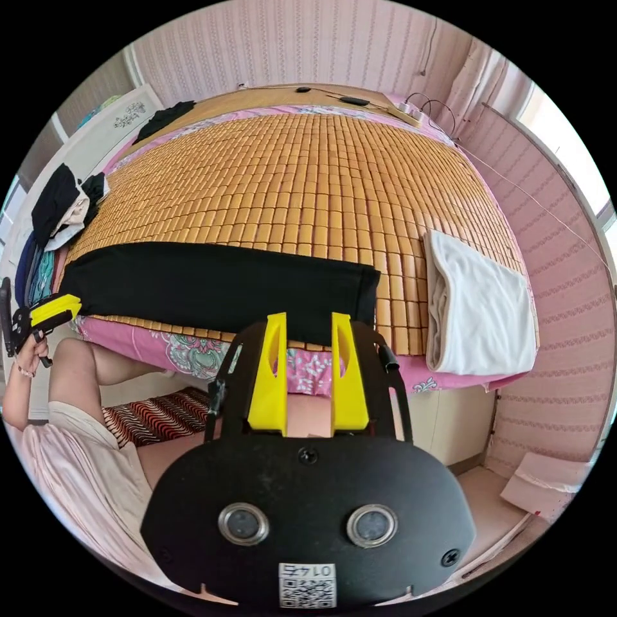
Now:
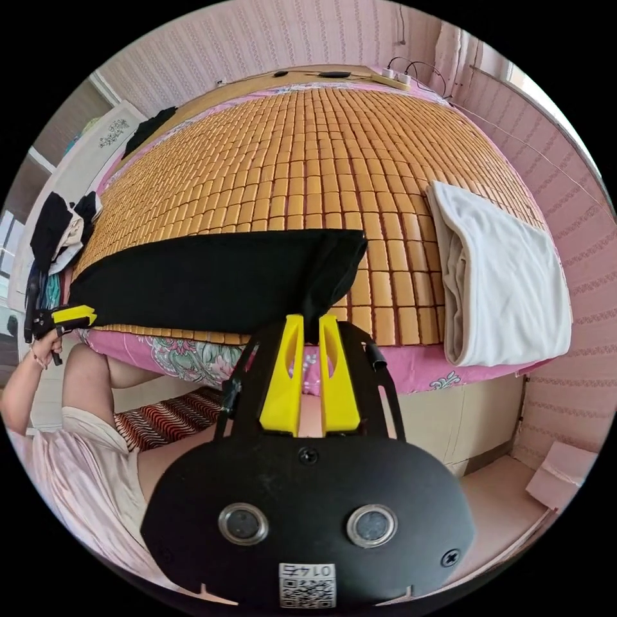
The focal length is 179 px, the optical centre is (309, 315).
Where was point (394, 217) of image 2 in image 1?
[397, 257]
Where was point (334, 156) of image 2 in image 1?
[354, 195]
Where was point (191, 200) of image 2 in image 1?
[219, 208]
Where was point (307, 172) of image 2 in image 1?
[330, 206]
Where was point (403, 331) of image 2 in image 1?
[397, 345]
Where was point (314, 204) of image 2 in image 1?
[336, 237]
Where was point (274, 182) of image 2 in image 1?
[301, 210]
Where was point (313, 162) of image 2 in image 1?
[336, 197]
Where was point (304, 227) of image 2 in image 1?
[327, 256]
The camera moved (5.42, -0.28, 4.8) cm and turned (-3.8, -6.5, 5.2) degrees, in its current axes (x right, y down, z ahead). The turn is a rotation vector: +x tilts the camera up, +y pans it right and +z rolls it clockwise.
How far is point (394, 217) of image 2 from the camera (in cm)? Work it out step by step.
Match in image 1: (397, 257)
Lens distortion: too large to triangulate
Estimated depth ≈ 18.7 cm
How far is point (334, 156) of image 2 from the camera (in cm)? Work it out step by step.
Match in image 1: (354, 195)
Lens distortion: too large to triangulate
Estimated depth ≈ 21.9 cm
